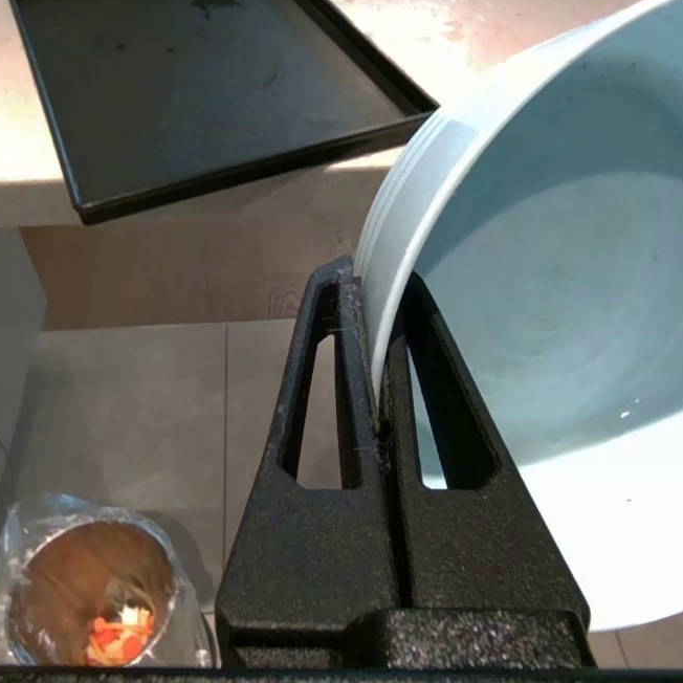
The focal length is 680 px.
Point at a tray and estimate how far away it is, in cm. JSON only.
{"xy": [214, 82], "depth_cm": 49.3}
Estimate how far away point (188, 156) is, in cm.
42.9
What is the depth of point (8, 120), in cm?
47.1
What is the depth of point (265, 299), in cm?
150.1
